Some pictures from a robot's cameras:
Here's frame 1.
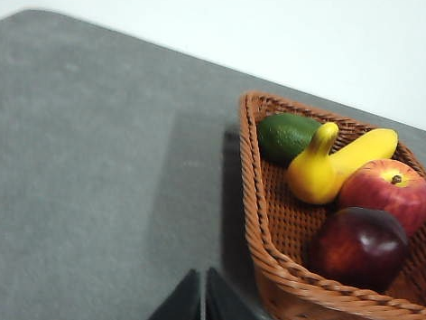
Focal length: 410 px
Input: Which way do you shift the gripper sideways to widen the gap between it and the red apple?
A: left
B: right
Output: A: left
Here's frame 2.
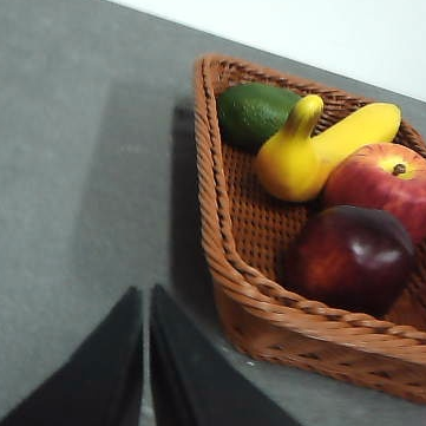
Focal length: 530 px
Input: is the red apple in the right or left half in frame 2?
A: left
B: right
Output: B: right
